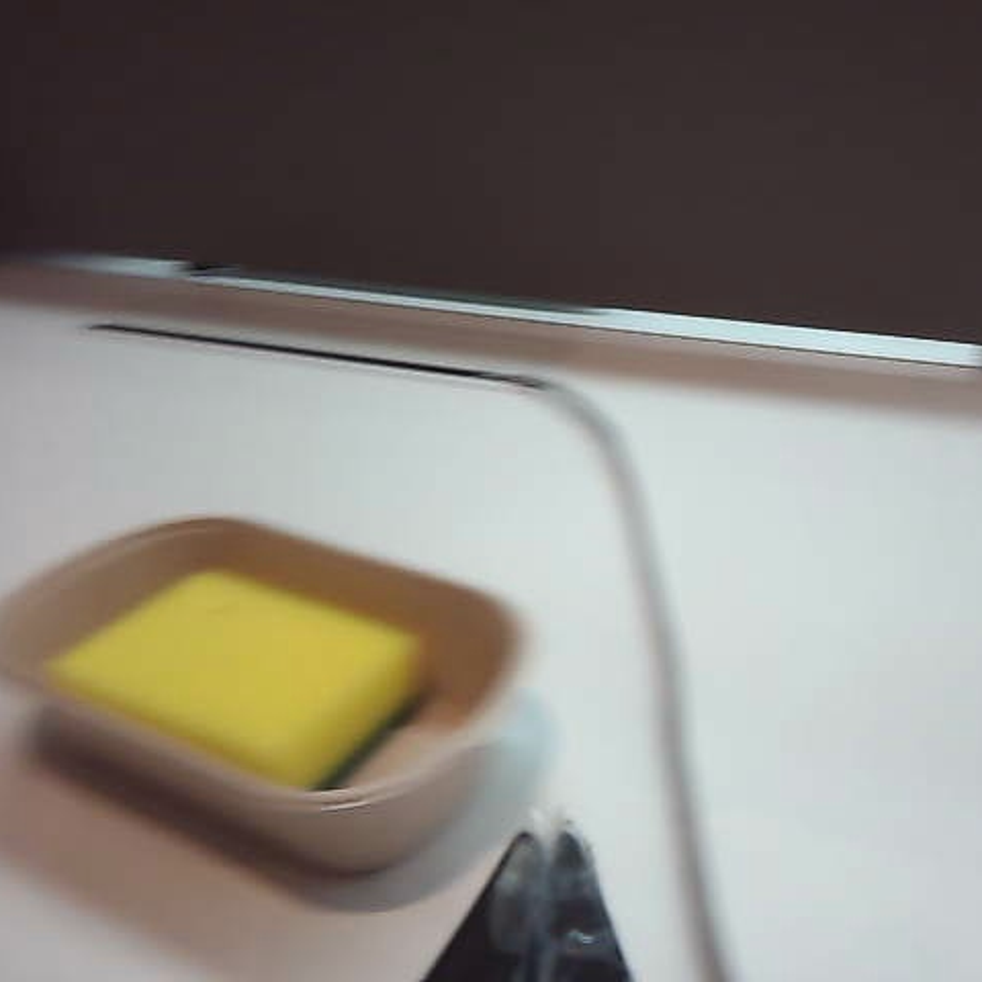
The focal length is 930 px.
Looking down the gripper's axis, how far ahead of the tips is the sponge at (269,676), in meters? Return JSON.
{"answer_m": 0.19}
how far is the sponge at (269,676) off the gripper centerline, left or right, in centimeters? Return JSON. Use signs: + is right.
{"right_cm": -11}
